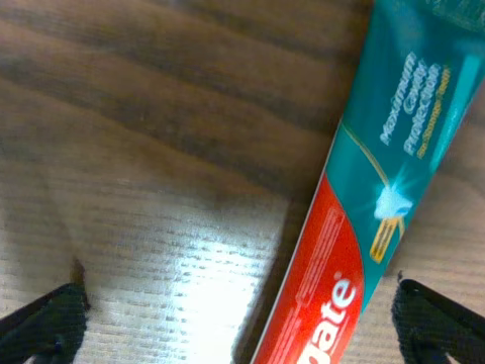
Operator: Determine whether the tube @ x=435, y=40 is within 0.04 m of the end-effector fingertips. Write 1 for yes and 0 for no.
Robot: 0
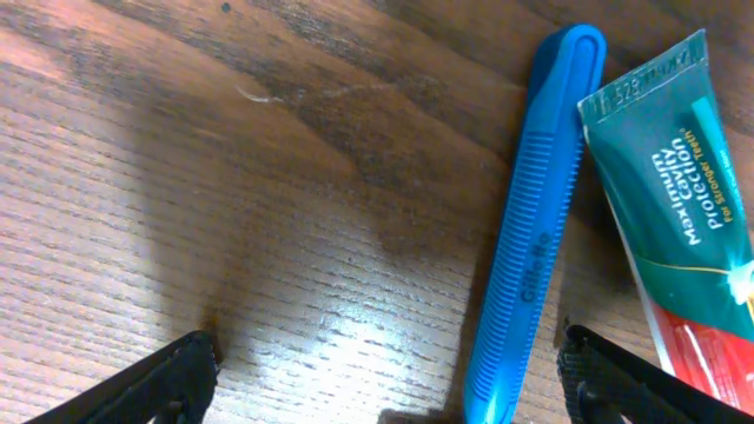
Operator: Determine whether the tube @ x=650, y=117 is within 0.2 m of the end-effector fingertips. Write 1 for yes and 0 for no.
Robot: 1
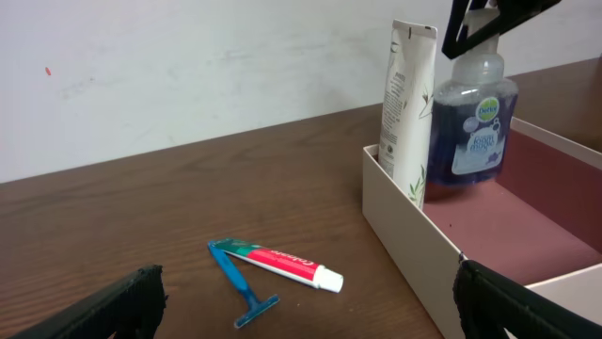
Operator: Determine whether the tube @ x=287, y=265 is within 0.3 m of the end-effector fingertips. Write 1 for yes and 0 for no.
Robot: 1
